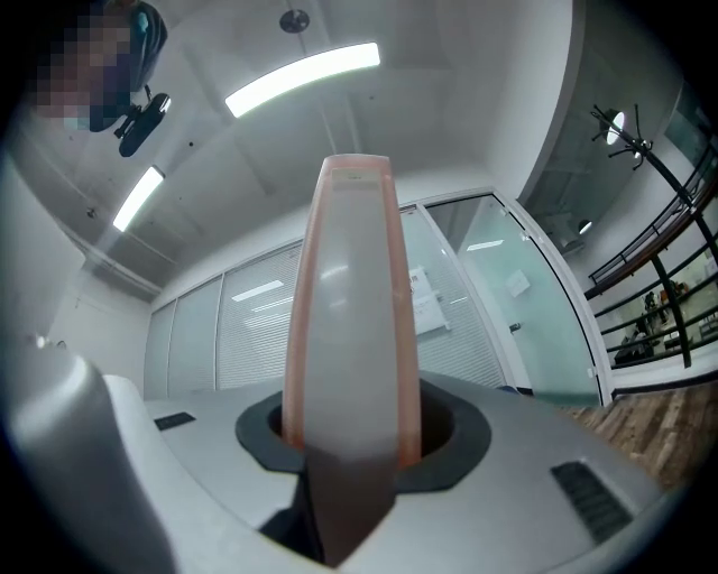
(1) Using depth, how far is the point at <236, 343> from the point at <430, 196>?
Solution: 2.24m
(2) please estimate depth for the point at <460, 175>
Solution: 1.57m
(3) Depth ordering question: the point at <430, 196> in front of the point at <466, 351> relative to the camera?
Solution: no
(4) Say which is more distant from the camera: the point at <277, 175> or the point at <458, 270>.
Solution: the point at <277, 175>
